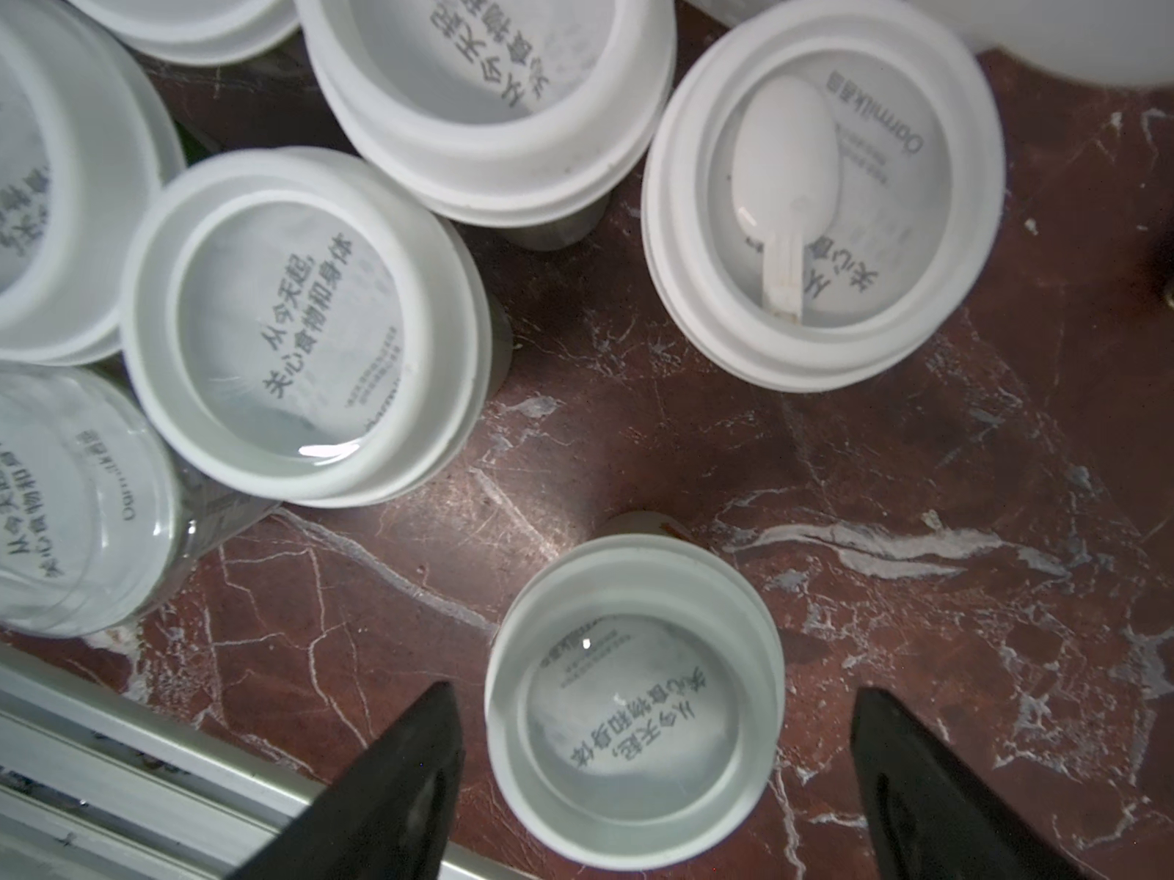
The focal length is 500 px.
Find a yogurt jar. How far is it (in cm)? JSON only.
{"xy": [894, 264], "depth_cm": 10.3}
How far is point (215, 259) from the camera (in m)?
0.102
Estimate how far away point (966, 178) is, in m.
0.097
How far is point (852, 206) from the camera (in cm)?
10.6
